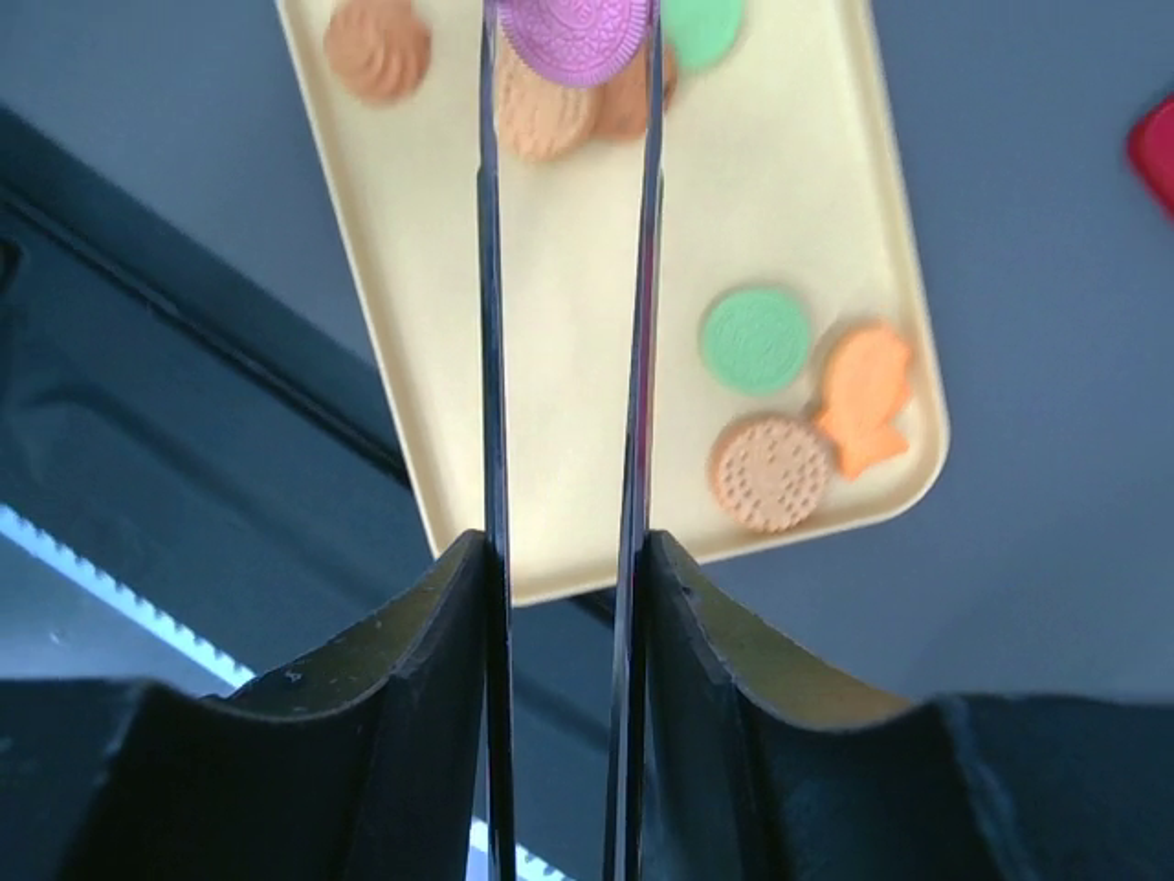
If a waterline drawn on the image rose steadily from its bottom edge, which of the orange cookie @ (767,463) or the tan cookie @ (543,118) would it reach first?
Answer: The orange cookie
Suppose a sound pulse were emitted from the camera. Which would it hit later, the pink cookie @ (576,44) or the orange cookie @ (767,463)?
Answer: The orange cookie
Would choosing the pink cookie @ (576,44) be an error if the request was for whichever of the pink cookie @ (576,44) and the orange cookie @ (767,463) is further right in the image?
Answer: Yes
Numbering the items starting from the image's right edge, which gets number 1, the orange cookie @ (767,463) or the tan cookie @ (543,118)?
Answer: The orange cookie
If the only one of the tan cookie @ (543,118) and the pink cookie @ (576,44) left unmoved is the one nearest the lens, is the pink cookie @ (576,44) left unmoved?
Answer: Yes
